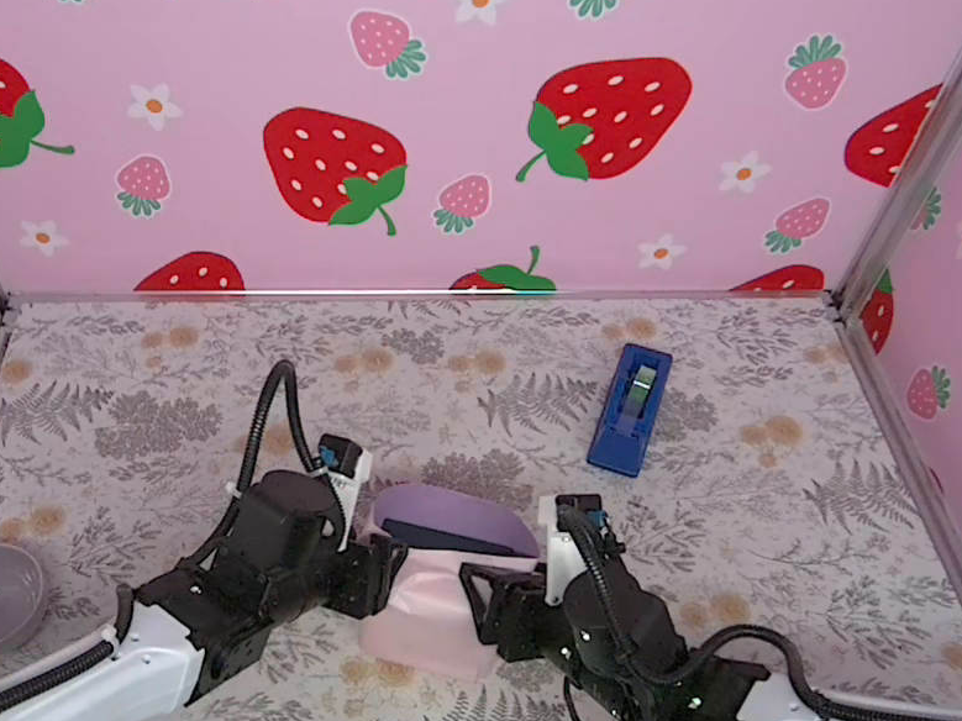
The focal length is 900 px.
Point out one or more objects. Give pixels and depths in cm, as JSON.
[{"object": "blue tape dispenser", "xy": [629, 412], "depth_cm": 104.5}]
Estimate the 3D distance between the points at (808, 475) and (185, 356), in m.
0.778
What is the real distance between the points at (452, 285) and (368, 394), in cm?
23.8
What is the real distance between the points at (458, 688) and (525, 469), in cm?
28.1
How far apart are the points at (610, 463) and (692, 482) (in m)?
0.099
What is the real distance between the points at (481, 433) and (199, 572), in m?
0.500
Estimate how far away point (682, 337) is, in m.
1.202
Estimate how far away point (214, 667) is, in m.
0.614
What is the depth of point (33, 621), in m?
0.883
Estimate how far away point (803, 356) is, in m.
1.185
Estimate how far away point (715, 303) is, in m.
1.245
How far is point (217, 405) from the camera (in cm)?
112.7
